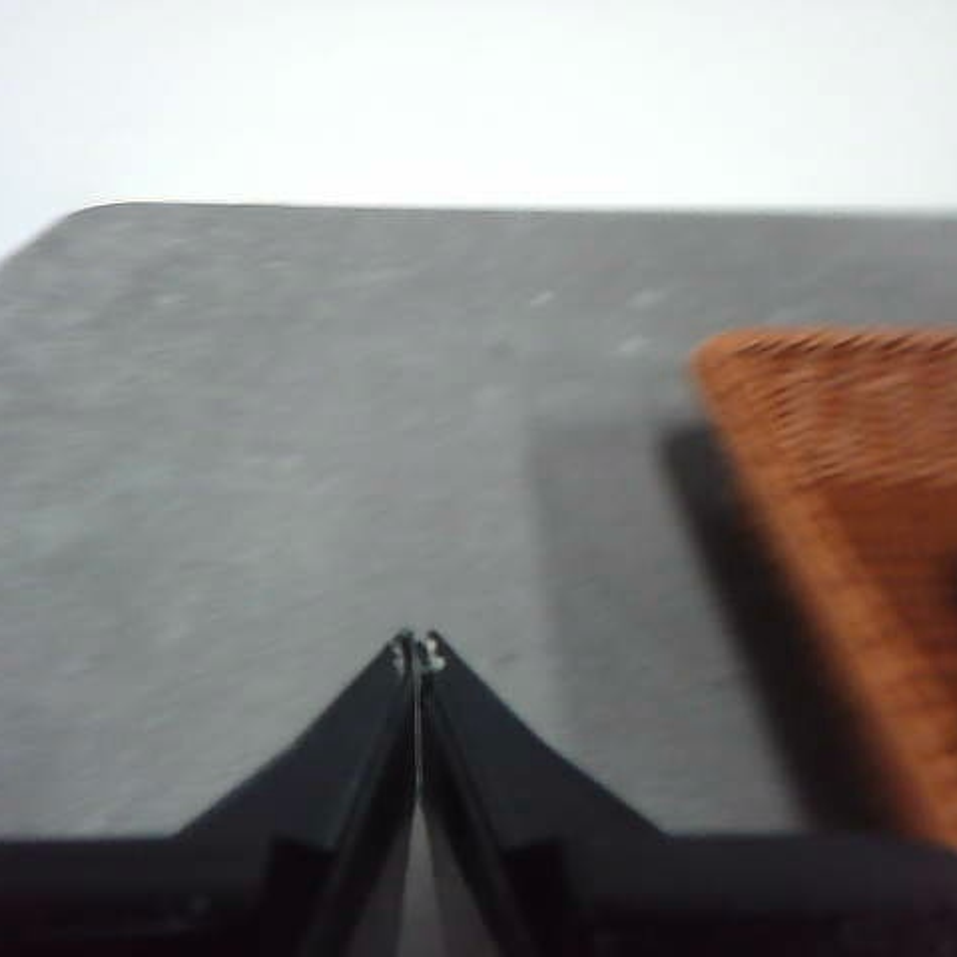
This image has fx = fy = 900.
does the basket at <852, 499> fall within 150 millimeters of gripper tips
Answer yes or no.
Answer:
No.
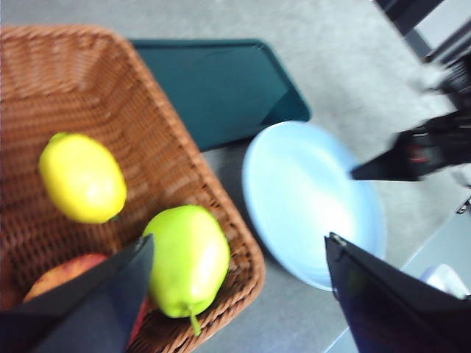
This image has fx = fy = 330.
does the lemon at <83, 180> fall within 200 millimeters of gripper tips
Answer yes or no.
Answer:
Yes.
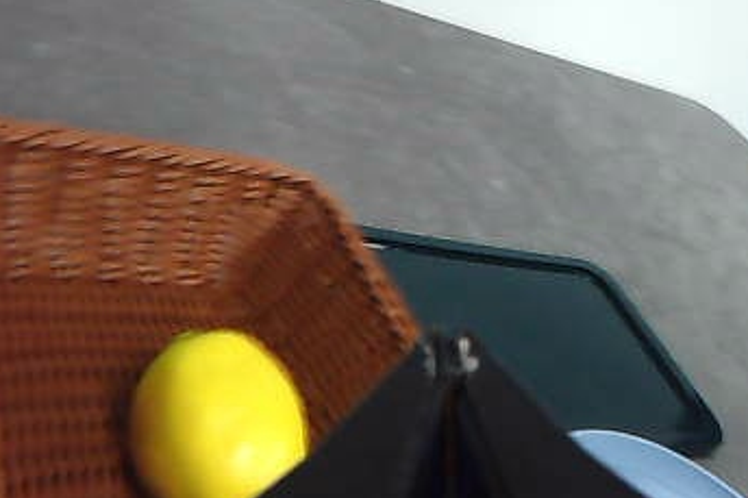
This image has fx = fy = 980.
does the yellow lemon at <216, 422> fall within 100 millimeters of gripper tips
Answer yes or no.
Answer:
No.
